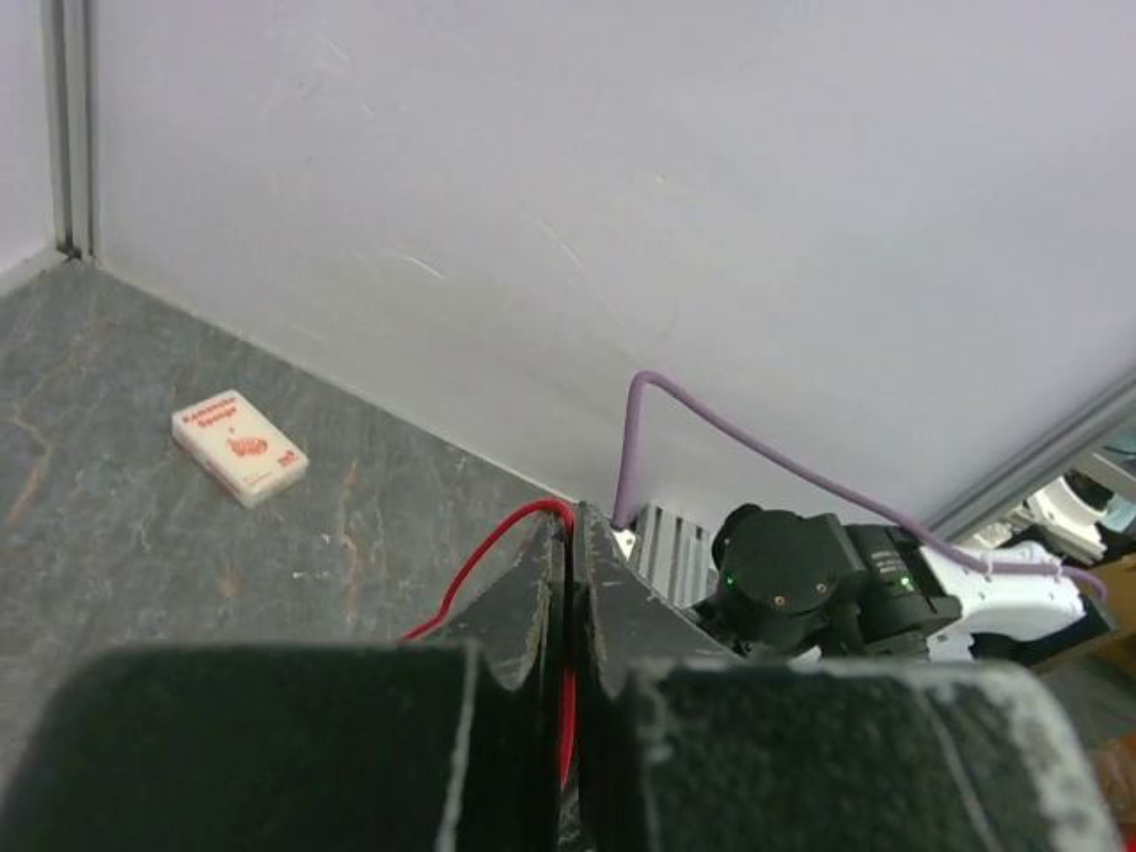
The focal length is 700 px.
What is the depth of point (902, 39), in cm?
51.5
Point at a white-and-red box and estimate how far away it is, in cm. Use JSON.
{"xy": [235, 442], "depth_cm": 64.4}
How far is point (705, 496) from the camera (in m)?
0.861
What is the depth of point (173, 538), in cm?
58.9
